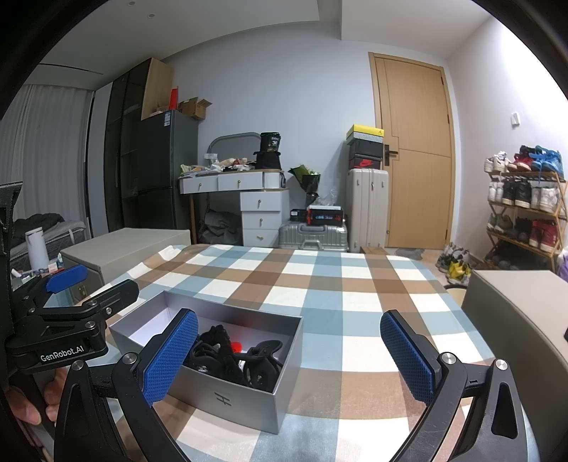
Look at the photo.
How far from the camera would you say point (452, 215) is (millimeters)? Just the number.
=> 1863
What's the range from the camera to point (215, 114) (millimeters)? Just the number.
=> 1973
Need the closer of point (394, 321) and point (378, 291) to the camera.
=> point (394, 321)
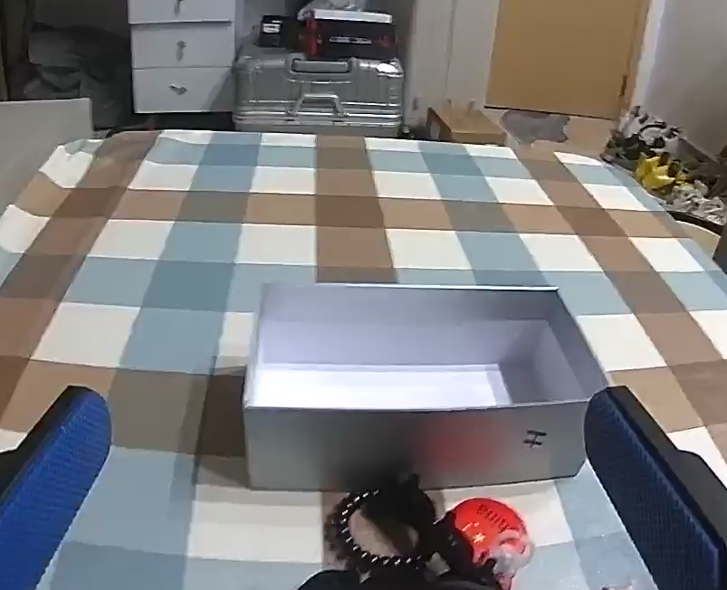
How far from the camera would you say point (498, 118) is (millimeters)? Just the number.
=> 2185
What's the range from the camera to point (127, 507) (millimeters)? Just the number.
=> 251
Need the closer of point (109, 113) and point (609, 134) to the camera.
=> point (109, 113)
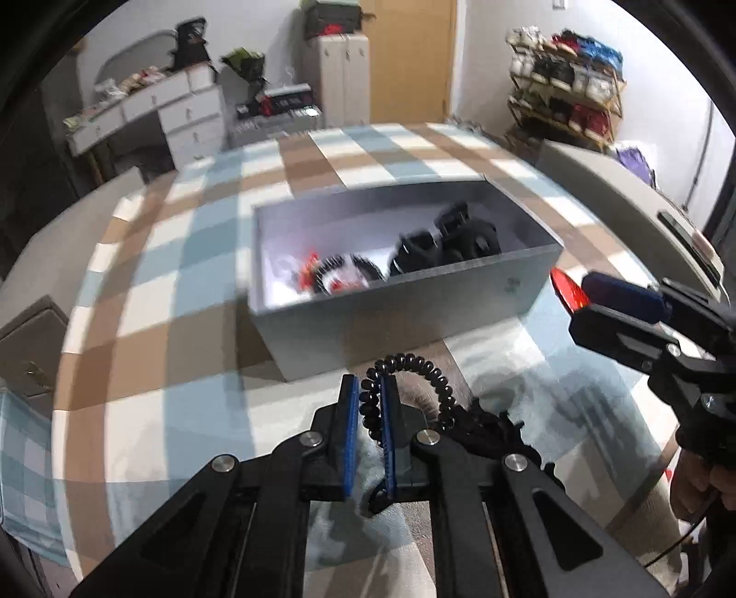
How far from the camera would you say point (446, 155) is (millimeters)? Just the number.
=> 386
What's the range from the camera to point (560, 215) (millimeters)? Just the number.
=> 291
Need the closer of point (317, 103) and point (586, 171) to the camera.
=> point (586, 171)
